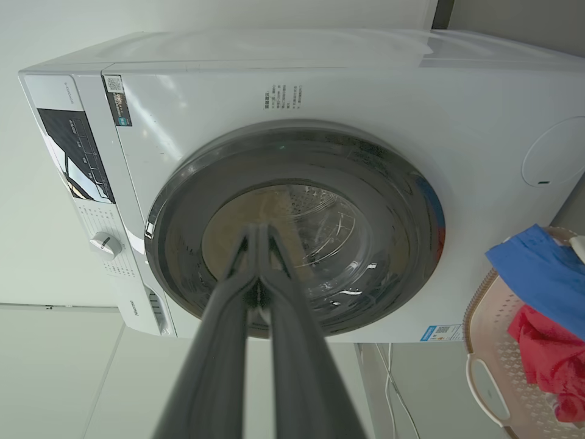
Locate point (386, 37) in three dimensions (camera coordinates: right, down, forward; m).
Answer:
(0.186, -0.366, 0.623)

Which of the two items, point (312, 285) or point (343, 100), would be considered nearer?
point (343, 100)

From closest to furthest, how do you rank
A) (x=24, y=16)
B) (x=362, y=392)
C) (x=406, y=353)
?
(x=24, y=16)
(x=406, y=353)
(x=362, y=392)

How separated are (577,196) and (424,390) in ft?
2.545

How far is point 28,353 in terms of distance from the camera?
1.324 metres

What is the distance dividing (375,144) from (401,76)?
0.286 ft

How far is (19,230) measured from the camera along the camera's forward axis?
46.25 inches

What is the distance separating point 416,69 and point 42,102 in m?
0.486

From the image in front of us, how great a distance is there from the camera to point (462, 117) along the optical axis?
0.418 m

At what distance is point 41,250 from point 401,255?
1535mm

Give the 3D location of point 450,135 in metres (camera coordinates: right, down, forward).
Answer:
(0.211, -0.113, 0.432)

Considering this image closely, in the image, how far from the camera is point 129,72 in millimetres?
344

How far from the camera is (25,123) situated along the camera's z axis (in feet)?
2.959

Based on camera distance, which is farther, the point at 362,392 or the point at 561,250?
the point at 362,392

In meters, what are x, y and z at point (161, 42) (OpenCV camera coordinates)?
(-0.250, -0.339, 0.544)

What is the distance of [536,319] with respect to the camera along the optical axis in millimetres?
511

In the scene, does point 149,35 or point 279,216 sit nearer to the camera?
point 279,216

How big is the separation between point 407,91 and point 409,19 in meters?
0.636

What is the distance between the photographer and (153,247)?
1.521 feet

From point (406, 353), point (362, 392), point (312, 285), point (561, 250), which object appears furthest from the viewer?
point (362, 392)

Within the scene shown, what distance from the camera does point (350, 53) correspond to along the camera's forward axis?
437 mm

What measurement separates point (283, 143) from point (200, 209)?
0.167m

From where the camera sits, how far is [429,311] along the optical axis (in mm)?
685
